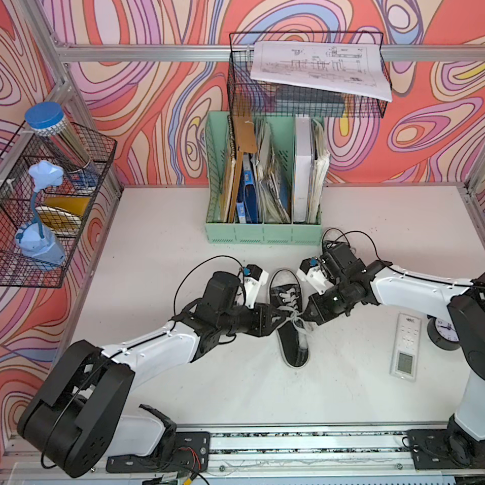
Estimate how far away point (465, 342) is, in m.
0.507
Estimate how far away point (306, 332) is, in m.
0.869
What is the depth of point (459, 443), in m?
0.652
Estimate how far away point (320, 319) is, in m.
0.802
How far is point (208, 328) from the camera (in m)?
0.659
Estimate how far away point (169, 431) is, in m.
0.659
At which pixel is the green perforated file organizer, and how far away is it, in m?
(216, 232), 1.040 m
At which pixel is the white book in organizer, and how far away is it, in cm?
(300, 214), 109.8 cm
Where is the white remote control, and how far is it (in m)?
(404, 354), 0.859 m
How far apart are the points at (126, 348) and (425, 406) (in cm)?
67.3
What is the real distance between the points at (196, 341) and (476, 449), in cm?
51.7
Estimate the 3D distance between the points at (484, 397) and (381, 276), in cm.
23.4
